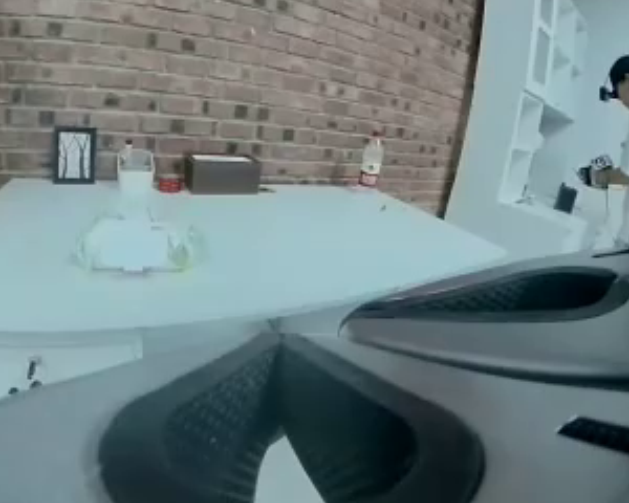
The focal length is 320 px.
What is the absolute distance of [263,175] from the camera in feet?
3.278

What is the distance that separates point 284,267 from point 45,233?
1.424ft

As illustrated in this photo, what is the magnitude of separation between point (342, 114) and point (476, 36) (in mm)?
921

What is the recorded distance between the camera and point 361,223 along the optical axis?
32.39 inches

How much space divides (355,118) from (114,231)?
0.937 metres

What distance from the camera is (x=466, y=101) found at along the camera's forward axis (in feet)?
4.537

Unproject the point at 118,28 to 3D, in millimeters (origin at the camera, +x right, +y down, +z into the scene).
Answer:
(-499, -554, 580)

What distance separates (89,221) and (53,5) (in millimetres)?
575

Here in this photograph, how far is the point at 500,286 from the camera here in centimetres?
9.5

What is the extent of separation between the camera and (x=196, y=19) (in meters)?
0.668

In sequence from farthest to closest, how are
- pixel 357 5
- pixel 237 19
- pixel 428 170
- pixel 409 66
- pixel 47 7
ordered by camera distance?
pixel 428 170 → pixel 409 66 → pixel 357 5 → pixel 237 19 → pixel 47 7

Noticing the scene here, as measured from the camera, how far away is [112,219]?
41.9 cm

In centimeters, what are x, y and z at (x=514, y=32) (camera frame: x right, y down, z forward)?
(90.8, -89.0, 105.8)

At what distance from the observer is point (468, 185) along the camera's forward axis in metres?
1.397

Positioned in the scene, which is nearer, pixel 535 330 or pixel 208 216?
pixel 535 330

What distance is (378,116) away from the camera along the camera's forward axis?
1137 millimetres

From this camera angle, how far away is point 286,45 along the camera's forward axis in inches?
32.73

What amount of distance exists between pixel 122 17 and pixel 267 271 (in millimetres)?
740

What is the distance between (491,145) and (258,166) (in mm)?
1060

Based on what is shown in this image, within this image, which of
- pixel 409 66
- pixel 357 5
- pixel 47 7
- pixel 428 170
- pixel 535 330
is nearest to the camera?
pixel 535 330

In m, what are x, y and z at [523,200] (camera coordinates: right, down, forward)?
(1.010, -0.207, 1.399)

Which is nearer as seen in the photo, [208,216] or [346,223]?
[208,216]

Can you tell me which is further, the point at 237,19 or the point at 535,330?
the point at 237,19
